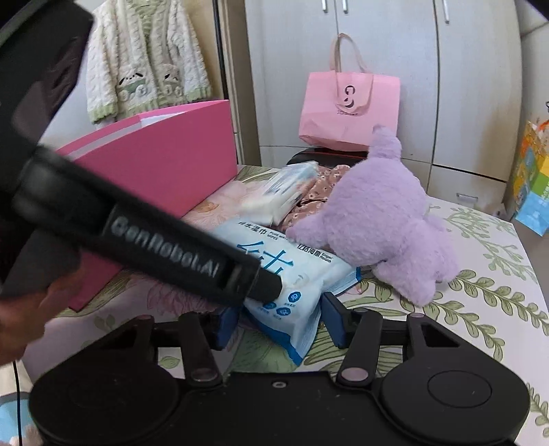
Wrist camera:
Tell me whether the spot at column 439, row 137 is closer to the camera than the spot at column 104, row 142. Return a boolean.
False
Please report the distance between the lens and the spot at column 320, row 100. Use m. Digits only.
0.736
How much distance lies between the spot at column 104, row 142 and the spot at column 439, row 137, point to point? Use m. Digits only.
0.965
